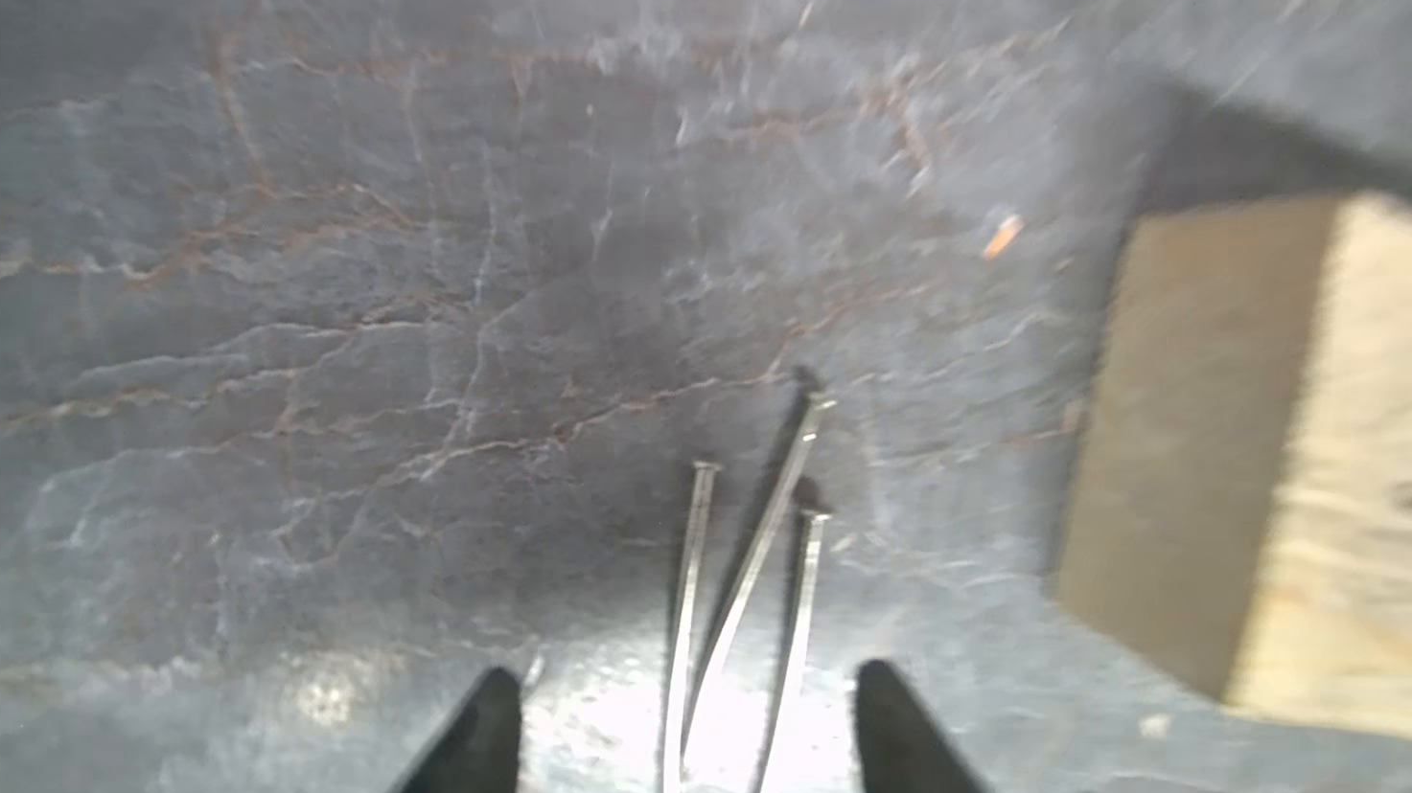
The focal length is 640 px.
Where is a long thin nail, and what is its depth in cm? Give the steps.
Position in the image: (820, 401)
Opposite edges: (688, 726), (824, 391)
Size in pixels = √((824 - 688)² + (726 - 391)²) = 362 px
True size ≈ 6.5 cm
Distance from the camera = focal length · true size / size in pixels = 640 · 6.5 / 362 = 11.5 cm
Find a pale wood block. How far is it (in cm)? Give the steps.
Position in the image: (1330, 530)
Opposite edges: (1319, 724), (1387, 198)
Size in pixels = √((1387 - 1319)² + (724 - 198)²) = 530 px
True size ≈ 7.9 cm
Distance from the camera = focal length · true size / size in pixels = 640 · 7.9 / 530 = 9.5 cm
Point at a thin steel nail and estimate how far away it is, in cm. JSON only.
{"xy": [705, 469], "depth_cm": 12.0}
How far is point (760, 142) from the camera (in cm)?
11.8
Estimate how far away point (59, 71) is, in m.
0.095
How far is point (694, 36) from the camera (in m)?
0.114
